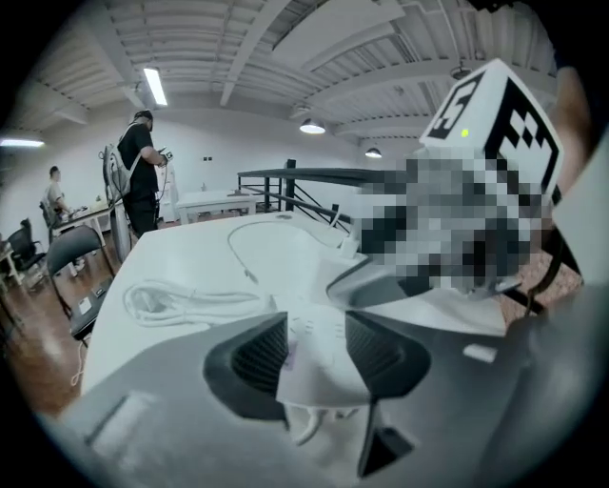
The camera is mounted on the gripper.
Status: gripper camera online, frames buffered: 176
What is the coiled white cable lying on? The white table
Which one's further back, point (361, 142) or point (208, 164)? point (361, 142)
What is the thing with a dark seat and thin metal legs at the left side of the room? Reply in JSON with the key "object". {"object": "folding chair"}
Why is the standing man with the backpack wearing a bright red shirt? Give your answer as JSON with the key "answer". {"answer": "His shirt isn't bright red; it is black."}
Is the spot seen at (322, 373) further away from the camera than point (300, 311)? no
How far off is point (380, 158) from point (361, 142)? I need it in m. 1.06 meters
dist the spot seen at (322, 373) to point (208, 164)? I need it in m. 3.84 meters
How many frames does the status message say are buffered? The status message says 176 frames are buffered.
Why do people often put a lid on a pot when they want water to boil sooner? A lid traps heat and steam, so the water warms up faster.
